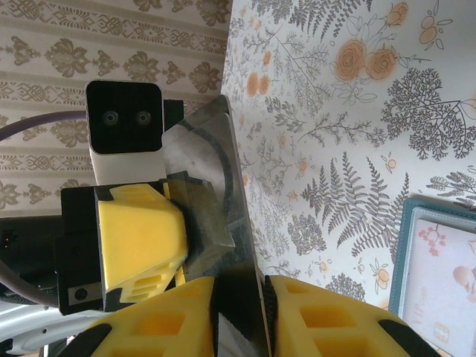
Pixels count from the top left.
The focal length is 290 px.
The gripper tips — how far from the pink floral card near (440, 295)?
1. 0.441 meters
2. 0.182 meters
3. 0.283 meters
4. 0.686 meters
2. 0.182 meters
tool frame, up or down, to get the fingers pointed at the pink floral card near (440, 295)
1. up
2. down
2. down
